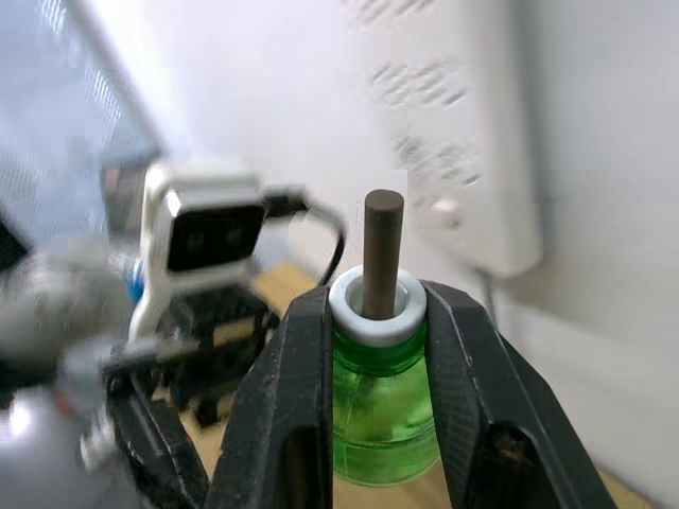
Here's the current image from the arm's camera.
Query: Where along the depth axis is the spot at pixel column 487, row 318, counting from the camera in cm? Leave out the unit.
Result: 7.8
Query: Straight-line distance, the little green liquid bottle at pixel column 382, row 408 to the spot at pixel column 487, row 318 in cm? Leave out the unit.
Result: 3.2
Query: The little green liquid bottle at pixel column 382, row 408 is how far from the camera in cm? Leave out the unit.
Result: 9.3
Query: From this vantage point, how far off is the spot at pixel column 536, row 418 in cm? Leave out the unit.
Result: 6.1
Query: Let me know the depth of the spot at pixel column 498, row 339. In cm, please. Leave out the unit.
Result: 7.3
